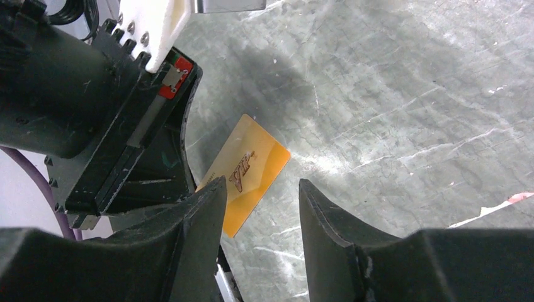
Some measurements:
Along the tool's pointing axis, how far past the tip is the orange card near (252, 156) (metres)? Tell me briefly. That'd be 0.049 m.
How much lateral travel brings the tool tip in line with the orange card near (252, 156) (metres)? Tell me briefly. 0.009 m to the left, approximately.
